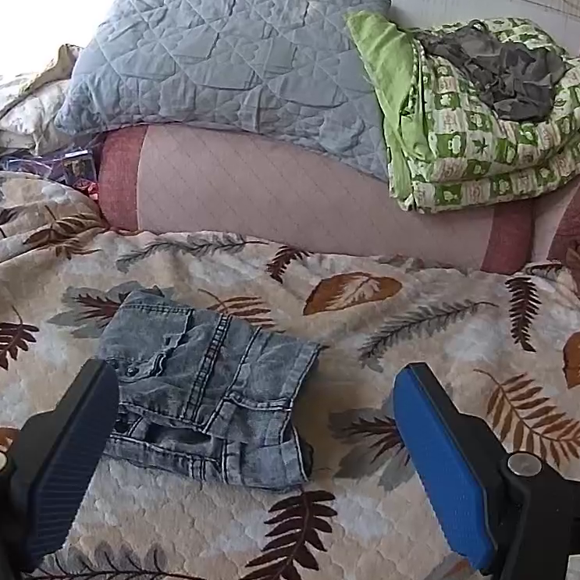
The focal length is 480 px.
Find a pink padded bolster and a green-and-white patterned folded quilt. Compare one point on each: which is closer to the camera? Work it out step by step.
Pink padded bolster: pixel (307, 196), depth ~ 78.2 cm
Green-and-white patterned folded quilt: pixel (492, 124), depth ~ 63.2 cm
Compare the depths: 63.2 < 78.2
Closer: green-and-white patterned folded quilt
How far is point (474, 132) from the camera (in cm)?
62.5
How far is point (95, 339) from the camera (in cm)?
54.4
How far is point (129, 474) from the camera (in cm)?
38.0
